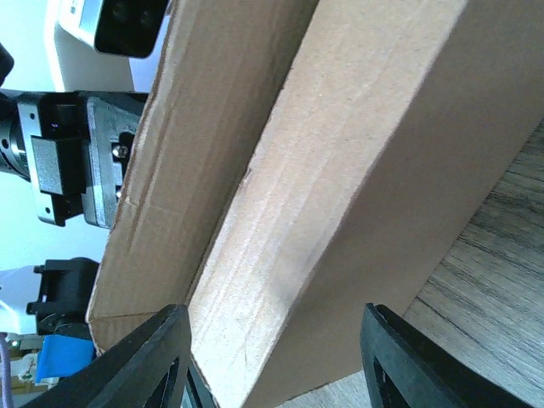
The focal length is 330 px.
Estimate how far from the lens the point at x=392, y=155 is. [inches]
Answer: 3.5 in
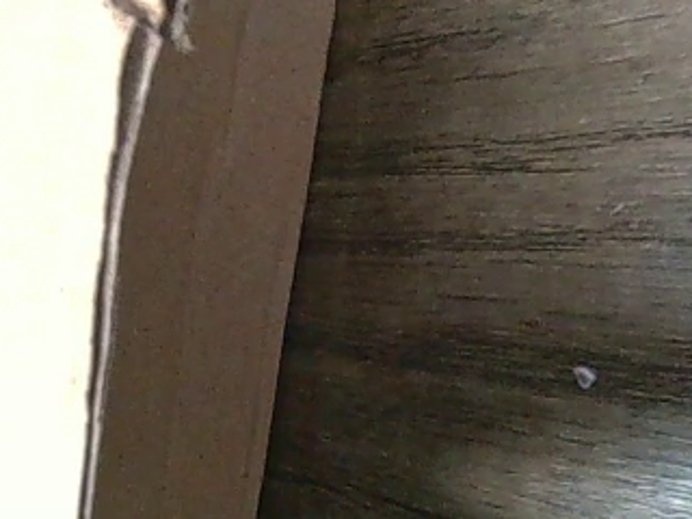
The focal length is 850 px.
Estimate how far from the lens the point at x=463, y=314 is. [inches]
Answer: 4.1 in
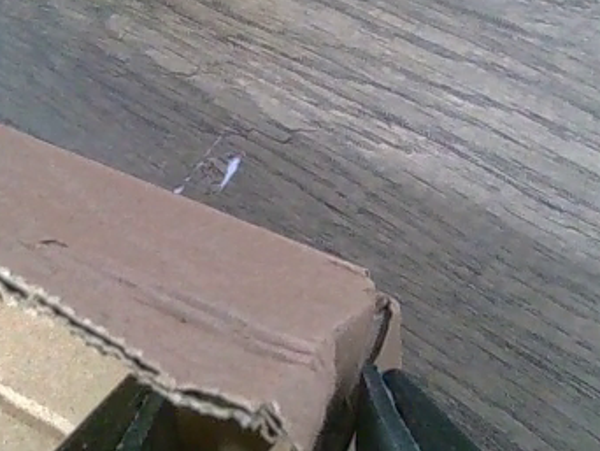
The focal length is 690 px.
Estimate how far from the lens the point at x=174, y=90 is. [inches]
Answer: 9.2 in
